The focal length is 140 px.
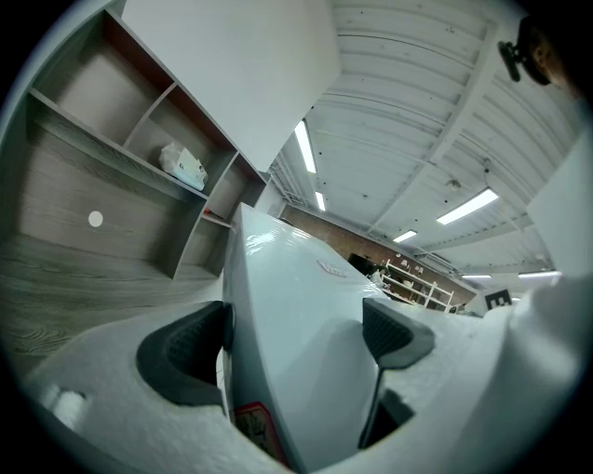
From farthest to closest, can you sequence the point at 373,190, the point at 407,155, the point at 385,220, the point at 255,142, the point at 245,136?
the point at 385,220
the point at 373,190
the point at 407,155
the point at 255,142
the point at 245,136

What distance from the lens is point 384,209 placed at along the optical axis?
3.256 meters

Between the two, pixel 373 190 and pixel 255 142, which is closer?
pixel 255 142

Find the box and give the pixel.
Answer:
(298, 344)

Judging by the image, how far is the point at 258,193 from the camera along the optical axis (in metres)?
0.696

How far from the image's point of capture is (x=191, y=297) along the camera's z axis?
0.419 metres

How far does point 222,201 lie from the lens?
0.644m

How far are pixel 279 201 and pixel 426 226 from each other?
16.440ft

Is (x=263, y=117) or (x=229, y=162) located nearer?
(x=229, y=162)

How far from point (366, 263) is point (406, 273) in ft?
4.758

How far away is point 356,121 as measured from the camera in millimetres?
1515

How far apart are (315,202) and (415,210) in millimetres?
3222

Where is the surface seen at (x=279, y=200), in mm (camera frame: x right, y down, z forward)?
(-682, -1481, 5589)

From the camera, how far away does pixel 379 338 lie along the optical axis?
0.067 m

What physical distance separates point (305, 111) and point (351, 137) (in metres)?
1.353

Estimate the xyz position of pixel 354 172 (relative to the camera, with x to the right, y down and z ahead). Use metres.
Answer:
(1.190, -1.326, 2.632)

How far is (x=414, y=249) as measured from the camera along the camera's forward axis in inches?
165.20

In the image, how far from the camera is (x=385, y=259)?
456.8cm
